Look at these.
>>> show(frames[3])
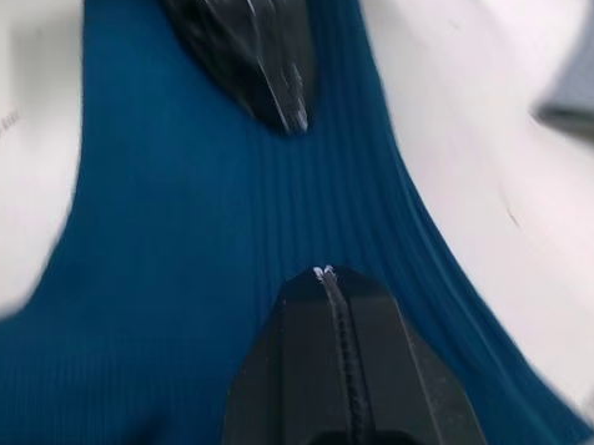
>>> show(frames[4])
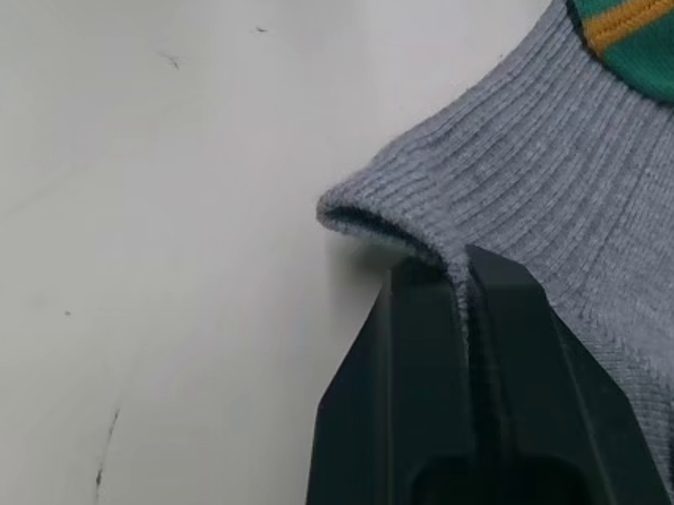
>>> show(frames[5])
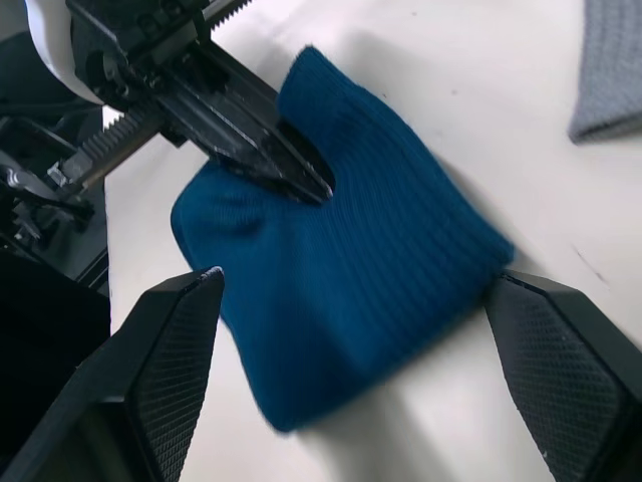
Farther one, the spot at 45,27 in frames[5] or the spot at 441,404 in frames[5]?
spot at 45,27 in frames[5]
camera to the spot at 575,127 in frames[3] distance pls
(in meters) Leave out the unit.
0.141
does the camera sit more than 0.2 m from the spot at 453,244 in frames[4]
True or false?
false
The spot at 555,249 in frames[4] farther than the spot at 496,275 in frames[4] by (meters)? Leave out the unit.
0.021
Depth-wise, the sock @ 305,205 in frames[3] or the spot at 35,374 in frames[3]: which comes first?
spot at 35,374 in frames[3]
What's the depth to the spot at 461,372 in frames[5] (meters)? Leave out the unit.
0.100
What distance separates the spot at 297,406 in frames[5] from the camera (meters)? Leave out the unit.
0.109
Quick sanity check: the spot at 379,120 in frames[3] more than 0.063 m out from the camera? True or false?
true
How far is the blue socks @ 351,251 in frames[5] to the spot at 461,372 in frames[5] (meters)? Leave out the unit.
0.043
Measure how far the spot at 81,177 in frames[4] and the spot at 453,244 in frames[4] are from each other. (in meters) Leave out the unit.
0.062
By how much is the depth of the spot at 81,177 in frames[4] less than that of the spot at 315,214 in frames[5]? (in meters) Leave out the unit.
0.025
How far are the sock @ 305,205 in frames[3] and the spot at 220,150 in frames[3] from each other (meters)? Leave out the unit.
0.025
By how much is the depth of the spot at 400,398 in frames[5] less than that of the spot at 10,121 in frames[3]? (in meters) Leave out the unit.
0.026
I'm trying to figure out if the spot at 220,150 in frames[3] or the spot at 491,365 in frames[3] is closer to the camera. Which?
spot at 491,365 in frames[3]
